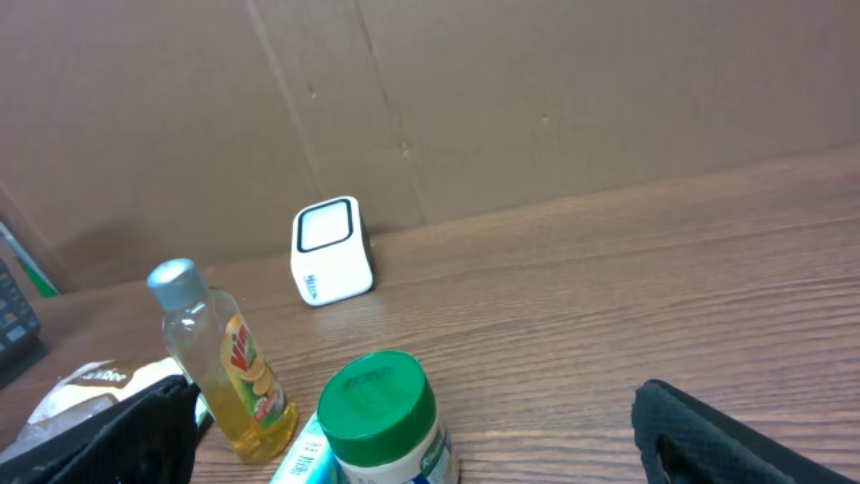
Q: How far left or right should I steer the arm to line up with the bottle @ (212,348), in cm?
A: 14.9 centimeters left.
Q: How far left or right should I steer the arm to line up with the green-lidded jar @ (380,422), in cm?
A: 2.4 centimeters left.
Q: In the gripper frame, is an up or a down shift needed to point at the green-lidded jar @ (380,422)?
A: Down.
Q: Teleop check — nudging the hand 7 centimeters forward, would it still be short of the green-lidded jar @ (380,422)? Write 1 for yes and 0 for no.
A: 1
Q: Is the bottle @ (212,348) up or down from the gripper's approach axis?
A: Down.
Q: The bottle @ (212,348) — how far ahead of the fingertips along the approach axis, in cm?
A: 17.0 centimeters.
